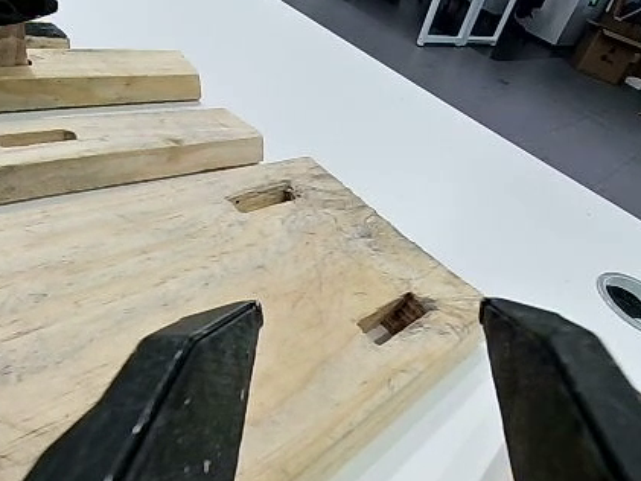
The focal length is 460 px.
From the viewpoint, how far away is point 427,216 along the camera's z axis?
29.9 cm

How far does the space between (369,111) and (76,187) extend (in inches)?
9.70

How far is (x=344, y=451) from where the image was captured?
0.472ft

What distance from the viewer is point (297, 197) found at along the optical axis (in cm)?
23.5

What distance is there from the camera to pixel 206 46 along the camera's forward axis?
1.390ft

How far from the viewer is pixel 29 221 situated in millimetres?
179

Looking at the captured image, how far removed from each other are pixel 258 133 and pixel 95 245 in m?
0.13

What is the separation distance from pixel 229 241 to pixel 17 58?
6.54 inches

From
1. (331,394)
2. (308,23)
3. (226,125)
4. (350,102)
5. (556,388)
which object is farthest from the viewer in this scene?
(308,23)

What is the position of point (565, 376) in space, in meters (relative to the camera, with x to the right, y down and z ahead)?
(0.034, 0.019, 0.059)

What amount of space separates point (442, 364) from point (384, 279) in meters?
0.04

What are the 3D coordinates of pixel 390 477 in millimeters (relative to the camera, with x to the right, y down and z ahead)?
(24, 83, 154)

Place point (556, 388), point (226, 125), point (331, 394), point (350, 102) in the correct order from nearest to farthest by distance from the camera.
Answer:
point (556, 388), point (331, 394), point (226, 125), point (350, 102)

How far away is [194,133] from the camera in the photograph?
0.866ft

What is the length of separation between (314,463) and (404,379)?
45 millimetres

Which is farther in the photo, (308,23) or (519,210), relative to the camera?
(308,23)

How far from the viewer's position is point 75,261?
0.17 meters

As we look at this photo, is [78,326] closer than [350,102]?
Yes

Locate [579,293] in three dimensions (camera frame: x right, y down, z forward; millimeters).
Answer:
(161, 32, 271)

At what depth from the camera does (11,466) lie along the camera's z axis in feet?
0.37

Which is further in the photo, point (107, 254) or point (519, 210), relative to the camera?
point (519, 210)

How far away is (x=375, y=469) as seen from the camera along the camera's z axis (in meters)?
0.15

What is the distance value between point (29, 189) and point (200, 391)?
0.610ft
